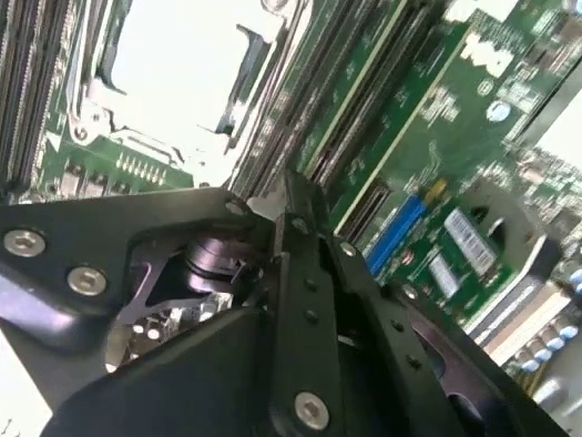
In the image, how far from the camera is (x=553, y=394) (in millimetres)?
240

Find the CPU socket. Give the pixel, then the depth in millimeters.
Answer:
(184, 54), 158 millimeters

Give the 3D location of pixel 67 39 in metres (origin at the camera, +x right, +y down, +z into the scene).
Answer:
(-0.084, -0.067, 0.159)

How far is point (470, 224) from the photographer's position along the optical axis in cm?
15.7

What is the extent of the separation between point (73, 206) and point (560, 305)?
0.214 m

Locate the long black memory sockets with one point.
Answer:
(375, 95)

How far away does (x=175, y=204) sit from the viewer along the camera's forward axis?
106 mm

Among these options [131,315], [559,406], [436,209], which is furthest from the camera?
[559,406]

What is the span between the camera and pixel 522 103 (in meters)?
0.178

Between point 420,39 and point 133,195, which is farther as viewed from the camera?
point 420,39

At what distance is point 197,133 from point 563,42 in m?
0.142

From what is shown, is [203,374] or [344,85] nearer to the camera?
[203,374]

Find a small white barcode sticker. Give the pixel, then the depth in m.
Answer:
(467, 240), 0.155 m

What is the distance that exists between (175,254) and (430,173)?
0.408 feet

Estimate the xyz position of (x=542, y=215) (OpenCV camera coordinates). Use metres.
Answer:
(0.114, -0.001, 0.204)

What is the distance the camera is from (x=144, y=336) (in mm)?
231

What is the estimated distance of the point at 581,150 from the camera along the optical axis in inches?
6.98

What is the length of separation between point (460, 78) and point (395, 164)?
4.1 cm

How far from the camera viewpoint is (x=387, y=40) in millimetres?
162

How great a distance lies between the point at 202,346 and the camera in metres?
0.076
